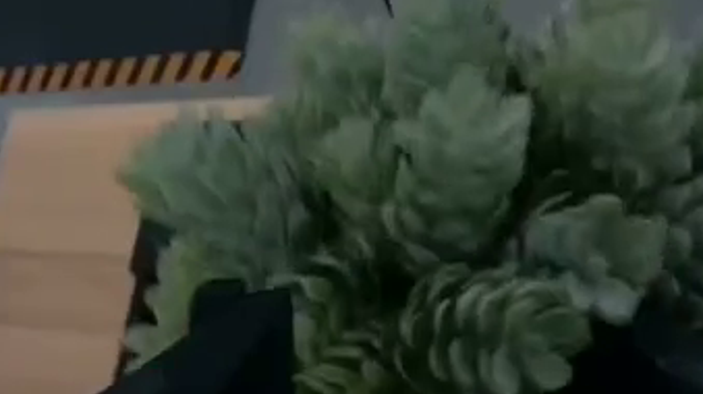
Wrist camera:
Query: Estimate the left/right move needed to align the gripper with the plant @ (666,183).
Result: Best guess: 3.0 centimeters to the right.
